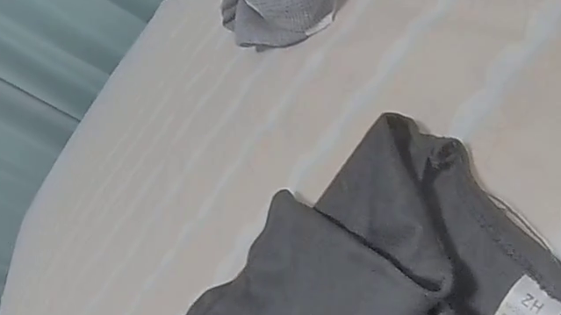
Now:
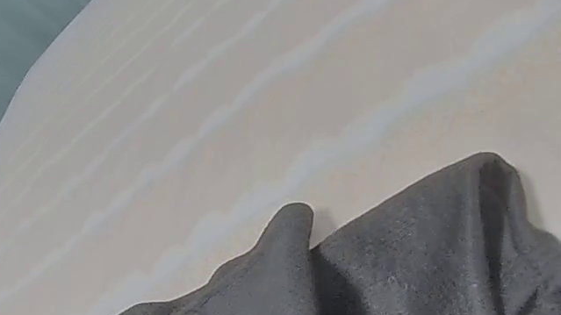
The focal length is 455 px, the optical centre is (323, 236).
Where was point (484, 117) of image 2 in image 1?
[392, 103]
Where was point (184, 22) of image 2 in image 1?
[174, 127]
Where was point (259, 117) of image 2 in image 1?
[259, 161]
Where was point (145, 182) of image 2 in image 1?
[186, 236]
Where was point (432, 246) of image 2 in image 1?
[377, 164]
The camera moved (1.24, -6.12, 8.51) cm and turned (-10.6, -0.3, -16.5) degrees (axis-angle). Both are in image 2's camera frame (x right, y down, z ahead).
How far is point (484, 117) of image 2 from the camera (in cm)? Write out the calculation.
Match in image 1: (392, 103)
Lens distortion: too large to triangulate
Depth by eye ≈ 13.4 cm
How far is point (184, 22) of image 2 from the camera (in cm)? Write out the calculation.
Match in image 1: (174, 127)
Lens distortion: too large to triangulate
Depth by eye ≈ 36.9 cm
